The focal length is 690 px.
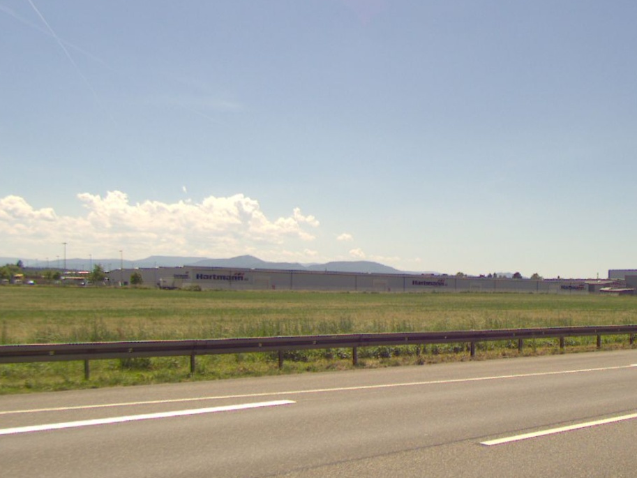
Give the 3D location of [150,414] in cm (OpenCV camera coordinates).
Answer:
(-220, 225, 937)

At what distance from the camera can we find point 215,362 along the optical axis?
1636cm

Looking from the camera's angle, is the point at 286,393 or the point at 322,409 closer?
the point at 322,409

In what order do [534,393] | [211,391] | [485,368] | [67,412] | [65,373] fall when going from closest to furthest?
[67,412], [534,393], [211,391], [65,373], [485,368]

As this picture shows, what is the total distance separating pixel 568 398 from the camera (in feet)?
31.8

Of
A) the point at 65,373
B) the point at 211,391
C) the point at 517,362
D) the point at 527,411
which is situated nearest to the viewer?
the point at 527,411

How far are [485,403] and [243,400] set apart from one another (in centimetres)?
348

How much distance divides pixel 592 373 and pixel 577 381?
5.29 feet

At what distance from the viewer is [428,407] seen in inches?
357

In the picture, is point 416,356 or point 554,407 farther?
point 416,356

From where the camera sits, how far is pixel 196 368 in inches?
546

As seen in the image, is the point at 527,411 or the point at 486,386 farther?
the point at 486,386

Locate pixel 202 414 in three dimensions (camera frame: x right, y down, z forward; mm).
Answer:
(-1442, 2143, 8874)

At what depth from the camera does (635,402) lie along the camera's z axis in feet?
30.2

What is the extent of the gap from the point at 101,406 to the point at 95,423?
4.72 feet

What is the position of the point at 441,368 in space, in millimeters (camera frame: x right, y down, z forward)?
(2641, 2651, 14459)

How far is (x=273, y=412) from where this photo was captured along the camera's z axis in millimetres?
8963

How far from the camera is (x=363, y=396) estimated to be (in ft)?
34.0

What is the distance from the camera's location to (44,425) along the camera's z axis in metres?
8.73

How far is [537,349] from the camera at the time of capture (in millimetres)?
18958

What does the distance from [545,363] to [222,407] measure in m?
8.76

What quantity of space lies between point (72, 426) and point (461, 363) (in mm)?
9536

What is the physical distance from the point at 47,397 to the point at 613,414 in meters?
8.09
